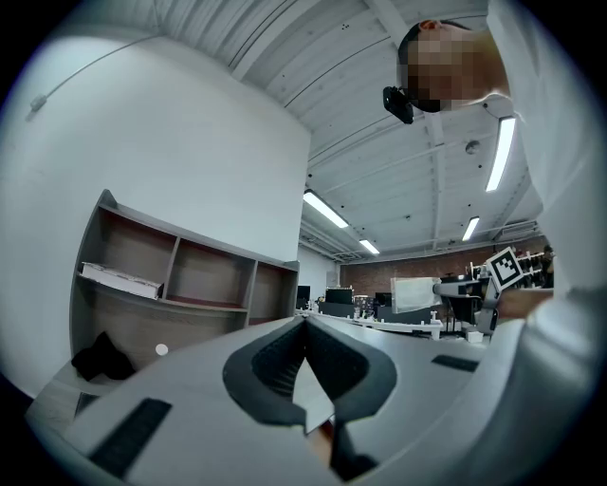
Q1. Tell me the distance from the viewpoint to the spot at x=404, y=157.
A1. 5.1 feet.

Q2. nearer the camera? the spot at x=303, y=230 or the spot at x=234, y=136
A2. The spot at x=234, y=136.

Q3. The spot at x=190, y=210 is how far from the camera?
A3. 1.7 feet.

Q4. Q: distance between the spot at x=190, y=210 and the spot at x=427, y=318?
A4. 9.2 feet.

